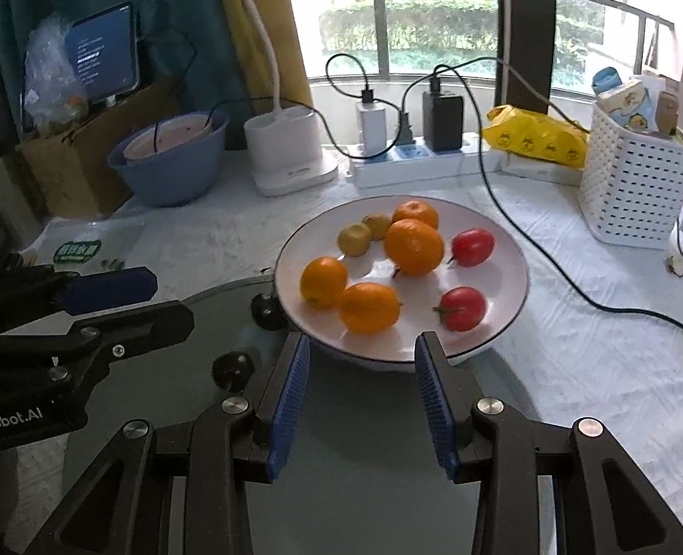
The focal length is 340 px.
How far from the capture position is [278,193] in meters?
0.37

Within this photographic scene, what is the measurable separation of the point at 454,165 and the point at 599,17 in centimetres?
192.3

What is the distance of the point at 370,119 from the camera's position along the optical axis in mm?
342

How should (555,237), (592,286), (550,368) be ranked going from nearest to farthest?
1. (550,368)
2. (592,286)
3. (555,237)

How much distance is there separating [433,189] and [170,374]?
1.008 ft

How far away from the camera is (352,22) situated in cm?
147.9

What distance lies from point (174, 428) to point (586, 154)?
1.291 ft

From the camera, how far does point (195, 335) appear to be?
0.24 metres

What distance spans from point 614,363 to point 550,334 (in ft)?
0.18

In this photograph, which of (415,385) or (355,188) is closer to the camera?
(415,385)

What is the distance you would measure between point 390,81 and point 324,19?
0.54m

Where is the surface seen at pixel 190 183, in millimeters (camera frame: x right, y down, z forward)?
(-175, -105, 359)

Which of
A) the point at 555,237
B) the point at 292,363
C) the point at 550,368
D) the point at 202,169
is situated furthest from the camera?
the point at 202,169

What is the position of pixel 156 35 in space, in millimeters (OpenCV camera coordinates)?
(-311, -382, 395)

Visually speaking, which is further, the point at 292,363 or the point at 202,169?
the point at 202,169

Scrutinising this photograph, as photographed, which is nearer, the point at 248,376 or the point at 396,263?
the point at 248,376

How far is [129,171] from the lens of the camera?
31.5cm

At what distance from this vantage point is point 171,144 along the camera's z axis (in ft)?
1.31

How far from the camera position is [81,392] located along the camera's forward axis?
81 mm

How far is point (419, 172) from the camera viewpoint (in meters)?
0.36

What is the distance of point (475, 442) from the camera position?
2.81 inches

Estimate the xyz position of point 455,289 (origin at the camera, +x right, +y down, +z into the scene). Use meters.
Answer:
(0.070, 0.008, 0.201)

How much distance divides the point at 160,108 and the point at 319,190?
31.4cm
